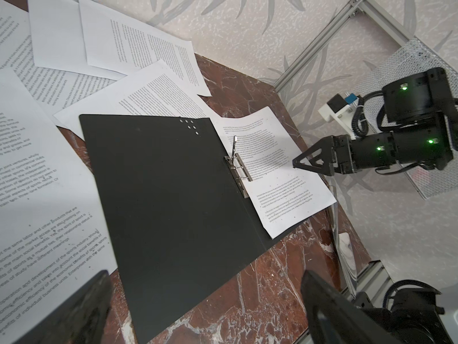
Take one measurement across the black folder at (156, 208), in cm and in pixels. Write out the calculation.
Actual span ≈ 32.8 cm
Opposite edges: (83, 114), (218, 287)
Span in pixels = √((218 − 83)² + (287 − 114)²) = 219 px
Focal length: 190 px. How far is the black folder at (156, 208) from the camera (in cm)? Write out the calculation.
Distance = focal length × actual span / span in pixels = 190 × 32.8 / 219 = 28.5 cm
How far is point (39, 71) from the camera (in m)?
0.300
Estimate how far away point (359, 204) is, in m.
0.663
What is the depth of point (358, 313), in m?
0.066
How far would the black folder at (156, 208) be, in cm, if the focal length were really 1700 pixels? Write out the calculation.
Distance = focal length × actual span / span in pixels = 1700 × 32.8 / 219 = 254.6 cm
